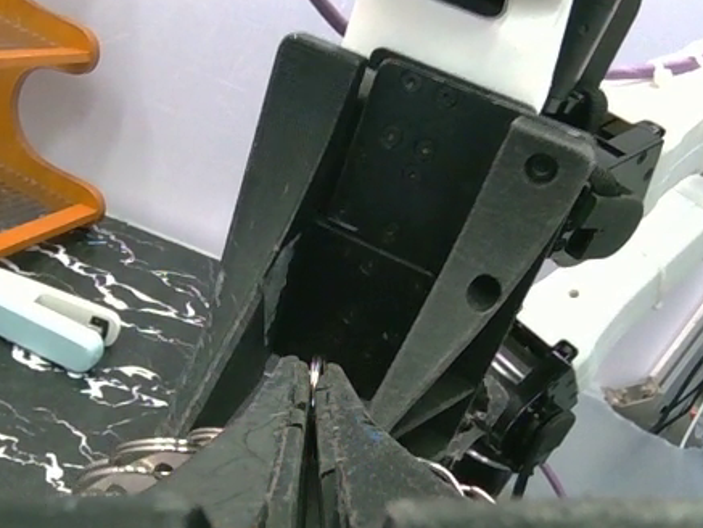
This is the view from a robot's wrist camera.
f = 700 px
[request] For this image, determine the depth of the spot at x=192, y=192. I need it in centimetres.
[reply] It's 72.6 cm away.
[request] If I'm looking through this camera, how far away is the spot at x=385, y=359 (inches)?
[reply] The spot at x=385, y=359 sits about 8.0 in away.
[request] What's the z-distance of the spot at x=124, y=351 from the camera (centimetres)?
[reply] It's 52.1 cm away.
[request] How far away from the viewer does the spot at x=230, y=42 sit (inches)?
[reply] The depth is 26.1 in.
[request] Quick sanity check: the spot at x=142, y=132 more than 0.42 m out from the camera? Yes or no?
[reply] Yes.
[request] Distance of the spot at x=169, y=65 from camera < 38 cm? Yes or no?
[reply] No.
